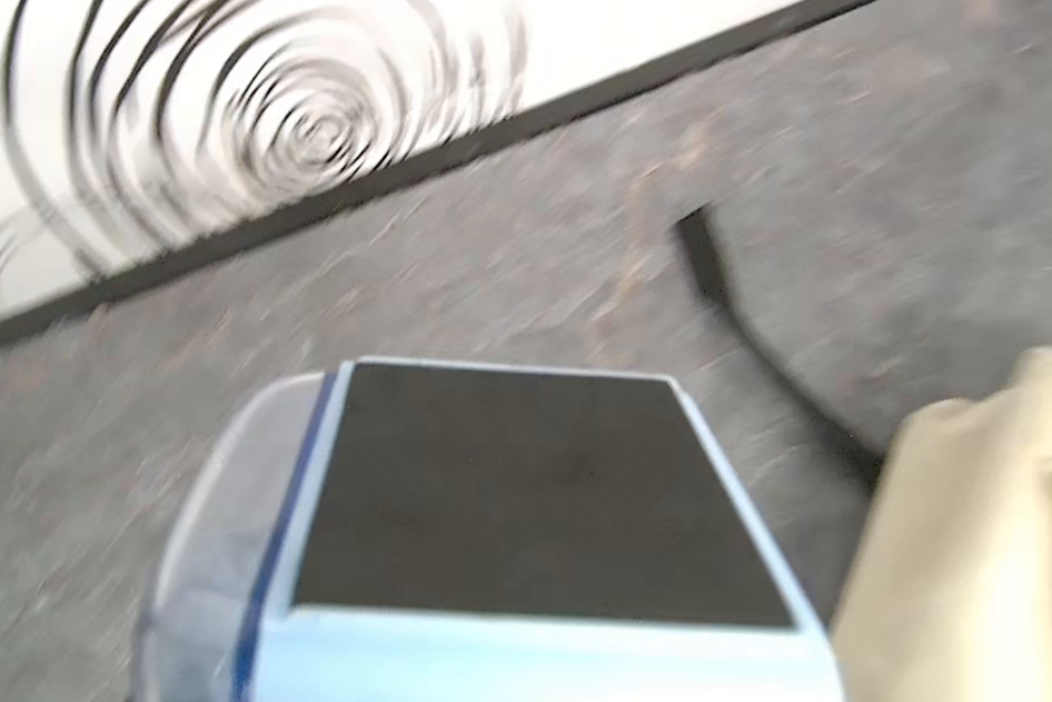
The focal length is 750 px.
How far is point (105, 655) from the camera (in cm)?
33.7
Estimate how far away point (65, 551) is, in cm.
36.2
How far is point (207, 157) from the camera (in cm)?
45.4
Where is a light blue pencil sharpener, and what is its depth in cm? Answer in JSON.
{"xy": [488, 681], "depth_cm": 6.3}
